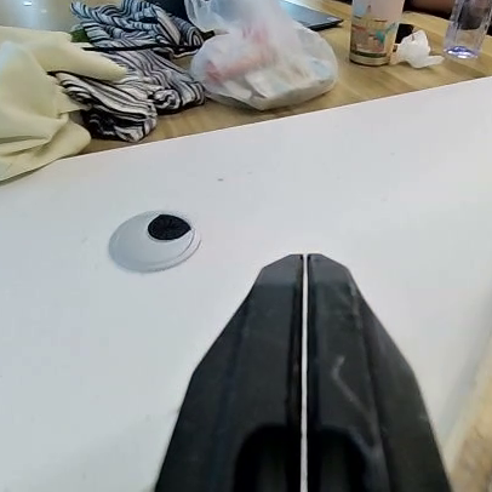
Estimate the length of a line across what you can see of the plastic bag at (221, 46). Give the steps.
Real size ≈ 12.4 cm
Endpoints: (191, 71), (277, 0)
Size in pixels = √((277 - 191)² + (71 - 0)²) = 112 px
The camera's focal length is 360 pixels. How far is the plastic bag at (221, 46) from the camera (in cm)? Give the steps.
Depth = focal length · real size / size in pixels = 360 · 12.4 / 112 = 39.9 cm
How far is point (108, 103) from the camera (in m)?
0.337
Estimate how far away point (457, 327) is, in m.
0.213
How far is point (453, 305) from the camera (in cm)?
22.4
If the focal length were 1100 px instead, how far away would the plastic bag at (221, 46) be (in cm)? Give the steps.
Depth = focal length · real size / size in pixels = 1100 · 12.4 / 112 = 121.8 cm
